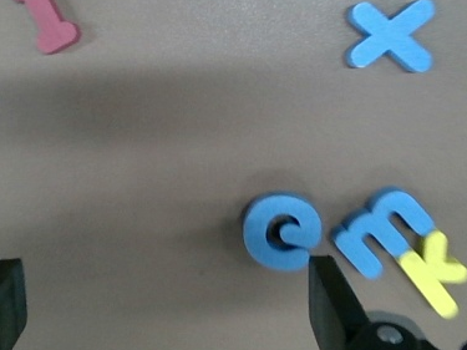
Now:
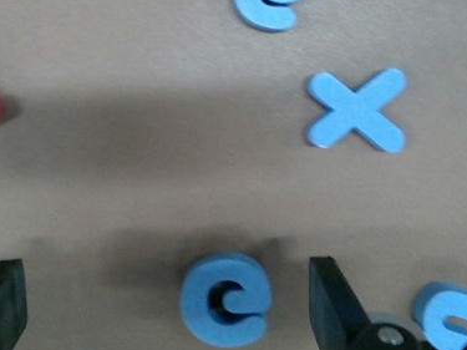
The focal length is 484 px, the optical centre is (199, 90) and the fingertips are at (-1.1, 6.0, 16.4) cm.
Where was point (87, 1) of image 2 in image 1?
out of view
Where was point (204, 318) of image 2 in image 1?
[265, 246]
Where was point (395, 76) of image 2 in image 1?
[425, 6]
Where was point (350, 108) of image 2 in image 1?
[385, 34]
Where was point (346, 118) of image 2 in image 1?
[382, 42]
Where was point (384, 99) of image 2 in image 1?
[414, 25]
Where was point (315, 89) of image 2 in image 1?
[355, 17]
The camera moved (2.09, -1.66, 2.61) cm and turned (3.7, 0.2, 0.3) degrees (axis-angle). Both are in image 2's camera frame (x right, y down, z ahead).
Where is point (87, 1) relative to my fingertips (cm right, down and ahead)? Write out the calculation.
Same point in image 1: out of view, so can't triangulate
Estimated depth ≈ 17.1 cm
Right of the camera = (x - centre x) × depth / focal length = (87 - 199) × 17.1 / 484 = -4.0 cm
Down from the camera = (y - centre y) × depth / focal length = (1 - 90) × 17.1 / 484 = -3.1 cm
Offset = (right, down, depth) - fingertips = (-4.0, -3.1, 17.1) - (-1.1, 6.0, 16.4) = (-2.9, -9.1, 0.7) cm
If I closed now, would that point be between the fingertips? no
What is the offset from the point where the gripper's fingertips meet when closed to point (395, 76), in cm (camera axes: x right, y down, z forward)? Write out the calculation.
Same point in image 1: (425, 6)
Lens distortion: small
With the camera's turn undone = (425, 6) rotated by (-3.7, -0.2, -0.3) degrees = (421, 37)
Shift in y = 37 - 76 = -39 px
Pixels from centre = 37 - 90 = -53 px
Depth = (focal length × move down - pixels from centre × move ahead) / shift = (484 × (-1.66) - (-53) × 2.61) / (-39) = (-803.44 - (-138.33)) / (-39) = -665.11 / (-39) = 17.1 cm
Right of the camera = (x - centre x) × depth / focal length = (395 - 199) × 17.1 / 484 = 6.9 cm
Down from the camera = (y - centre y) × depth / focal length = (76 - 90) × 17.1 / 484 = -0.5 cm
Offset = (right, down, depth) - fingertips = (6.9, -0.5, 17.1) - (-1.1, 6.0, 16.4) = (8.0, -6.5, 0.7) cm
If I closed now, would that point be between the fingertips? no
